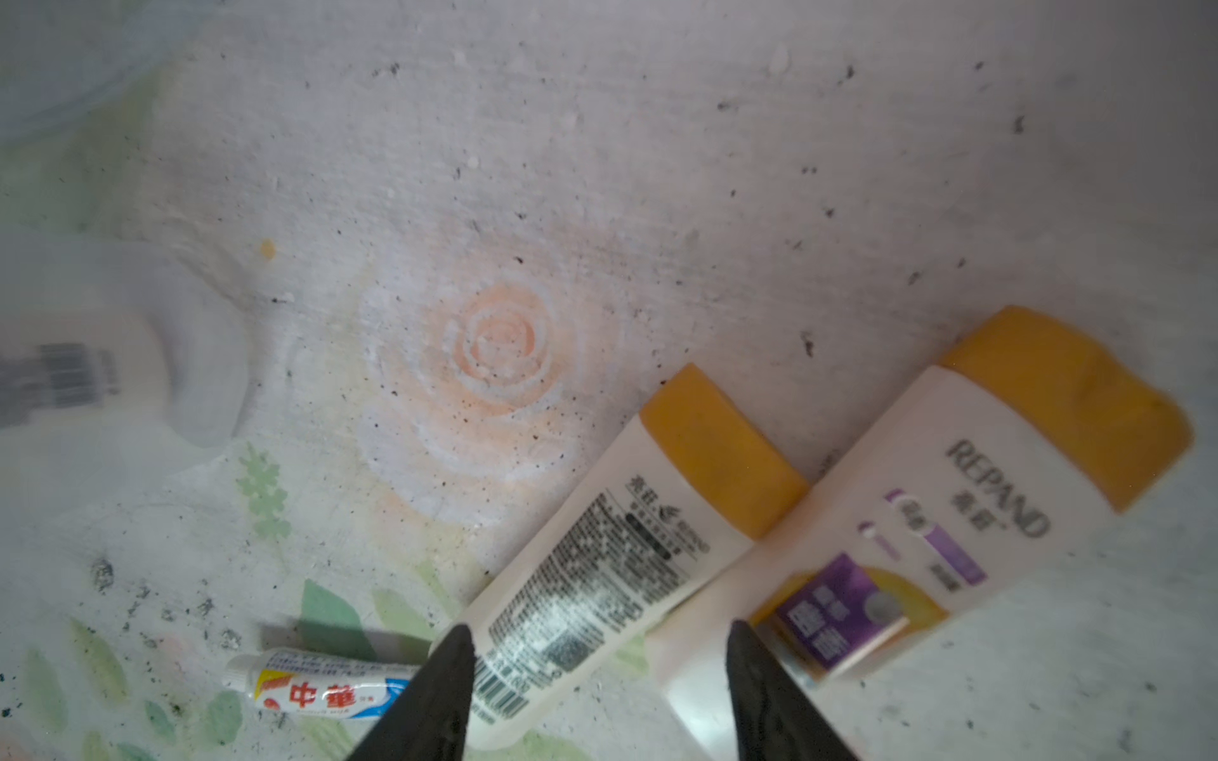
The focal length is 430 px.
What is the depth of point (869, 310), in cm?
10.8
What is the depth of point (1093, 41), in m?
0.09
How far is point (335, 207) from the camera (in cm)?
13.6
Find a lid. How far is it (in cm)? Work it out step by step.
Location: (720, 453)
Endpoints: (689, 483), (751, 424)
Apparent size = √((751 - 689)² + (483 - 424)²) = 86 px
Real size ≈ 1.9 cm
Distance = focal length · real size / apparent size = 430 · 1.9 / 86 = 9.5 cm
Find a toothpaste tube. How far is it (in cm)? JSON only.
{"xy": [289, 680], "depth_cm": 15.3}
